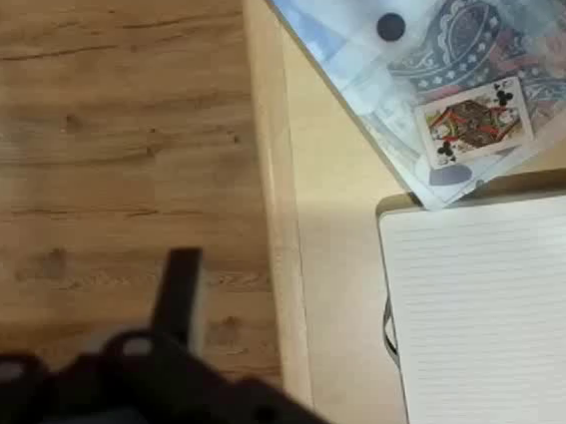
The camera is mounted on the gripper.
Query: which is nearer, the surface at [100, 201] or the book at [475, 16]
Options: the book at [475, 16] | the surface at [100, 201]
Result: the book at [475, 16]
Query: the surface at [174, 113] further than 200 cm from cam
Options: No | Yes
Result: No
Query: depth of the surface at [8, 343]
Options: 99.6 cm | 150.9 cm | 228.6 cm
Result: 150.9 cm
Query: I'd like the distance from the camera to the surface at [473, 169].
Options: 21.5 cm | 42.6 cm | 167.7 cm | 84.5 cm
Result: 42.6 cm
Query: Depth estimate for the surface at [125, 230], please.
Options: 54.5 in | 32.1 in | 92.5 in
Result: 54.5 in
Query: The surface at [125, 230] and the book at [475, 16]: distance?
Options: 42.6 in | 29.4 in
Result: 42.6 in
